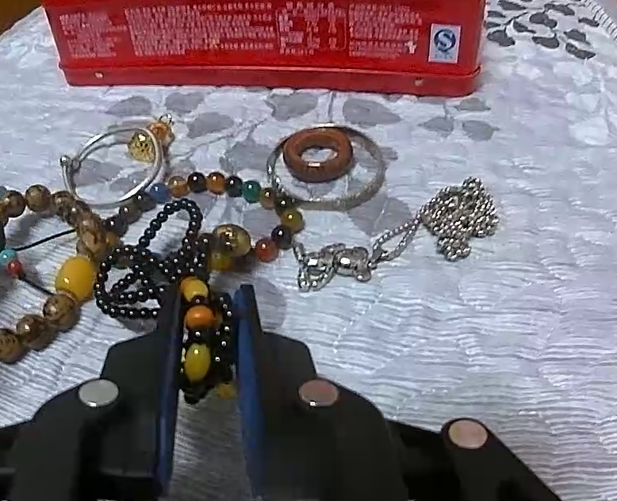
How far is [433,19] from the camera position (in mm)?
208

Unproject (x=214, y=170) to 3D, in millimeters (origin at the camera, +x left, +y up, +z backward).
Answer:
(40, 34, -202)

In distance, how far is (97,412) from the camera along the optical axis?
0.236 feet

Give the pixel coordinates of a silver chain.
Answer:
[445, 227]

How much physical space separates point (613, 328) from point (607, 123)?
0.433 feet

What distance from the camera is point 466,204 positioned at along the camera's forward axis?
0.565 ft

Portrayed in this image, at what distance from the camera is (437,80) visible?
232mm

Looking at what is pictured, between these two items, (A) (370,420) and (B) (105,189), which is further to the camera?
(B) (105,189)

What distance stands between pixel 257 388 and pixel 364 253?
0.090 metres

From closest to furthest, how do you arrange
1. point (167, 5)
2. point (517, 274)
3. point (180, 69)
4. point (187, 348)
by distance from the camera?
point (187, 348) < point (517, 274) < point (167, 5) < point (180, 69)

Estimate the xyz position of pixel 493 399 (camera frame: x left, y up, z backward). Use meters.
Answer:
(-0.055, -0.044, -0.131)

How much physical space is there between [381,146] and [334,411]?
0.151 m

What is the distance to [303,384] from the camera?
9.0 centimetres

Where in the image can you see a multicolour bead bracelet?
[232, 187]

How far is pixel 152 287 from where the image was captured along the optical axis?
0.443ft

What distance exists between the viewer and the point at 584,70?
25.7cm

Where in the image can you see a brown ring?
(318, 157)

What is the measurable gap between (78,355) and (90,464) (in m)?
0.086

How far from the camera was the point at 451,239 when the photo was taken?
169 mm

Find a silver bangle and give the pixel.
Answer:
[120,163]

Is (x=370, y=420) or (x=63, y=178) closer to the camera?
(x=370, y=420)
